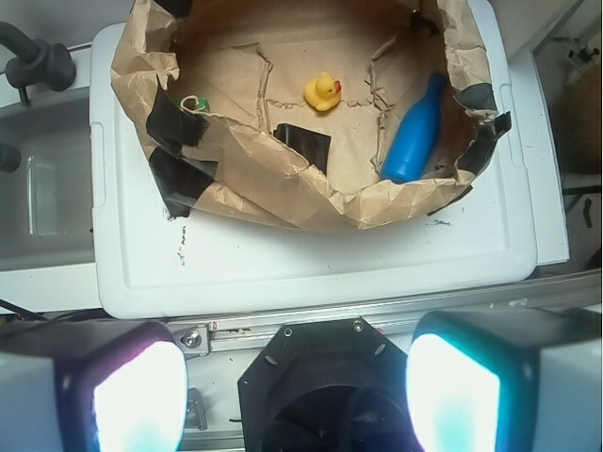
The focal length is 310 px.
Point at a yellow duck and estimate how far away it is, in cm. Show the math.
Pixel: (323, 89)
Endpoints: (310, 105), (336, 80)
Span in pixels = sqrt((336 - 310)^2 + (105 - 80)^2) = 36 px
Actual span ≈ 3.1 cm
Depth = focal length * actual span / span in pixels = 310 * 3.1 / 36 = 26.7 cm
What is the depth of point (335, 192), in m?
0.171
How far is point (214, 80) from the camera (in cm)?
29.1
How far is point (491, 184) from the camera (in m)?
0.282
